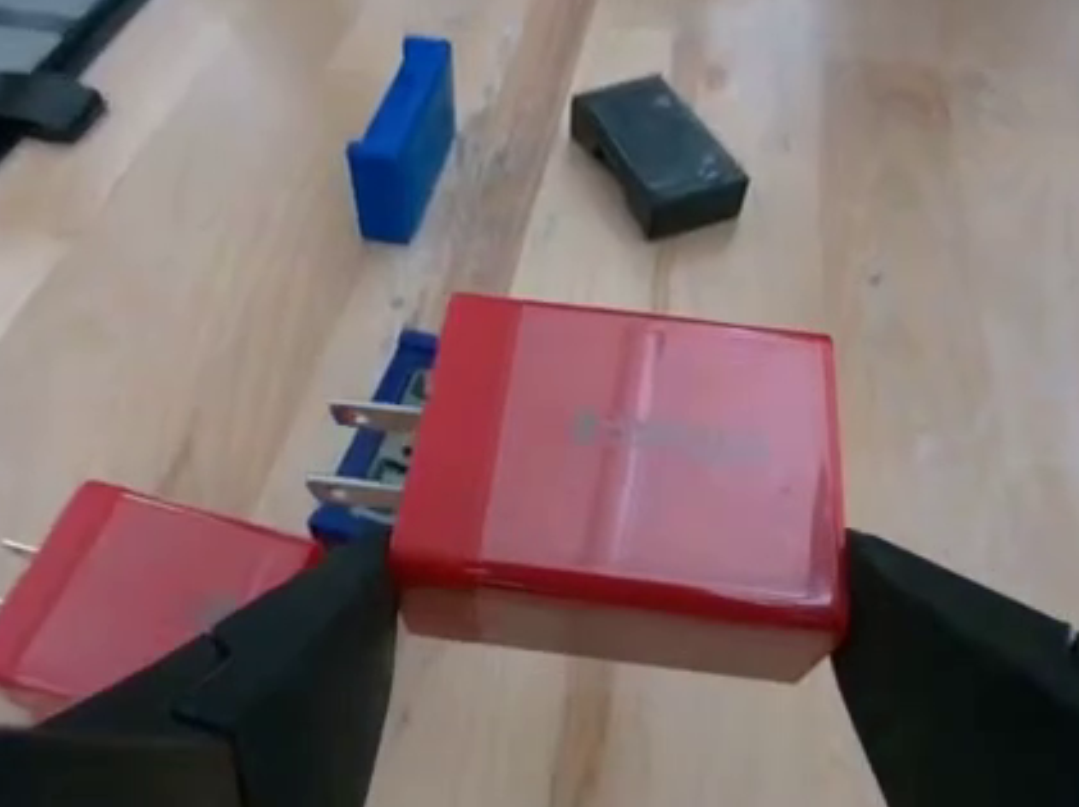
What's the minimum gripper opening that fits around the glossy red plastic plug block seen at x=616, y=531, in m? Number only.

0.053

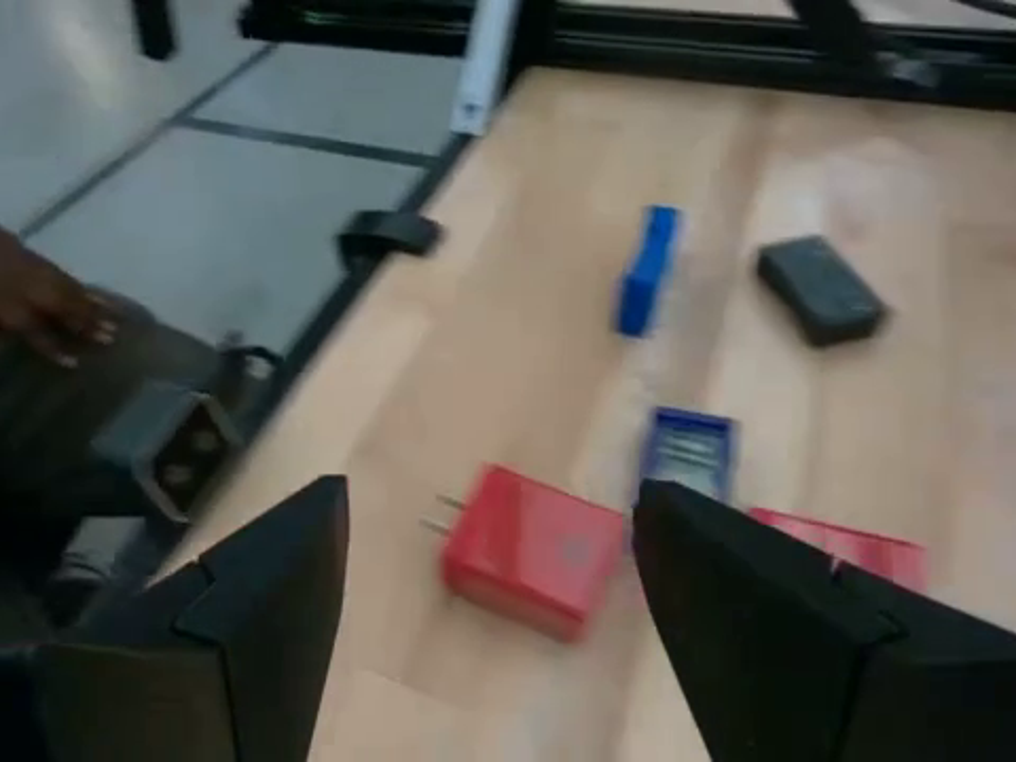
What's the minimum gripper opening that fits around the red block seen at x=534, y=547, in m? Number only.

0.054

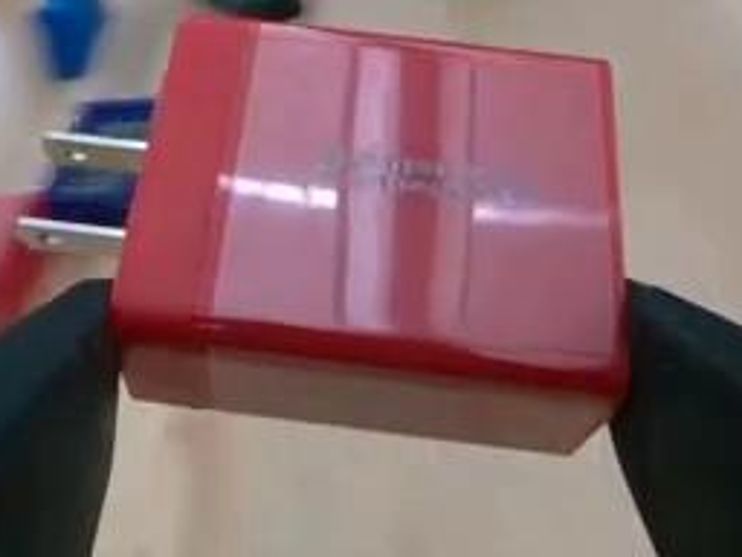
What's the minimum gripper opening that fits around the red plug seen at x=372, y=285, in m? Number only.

0.053

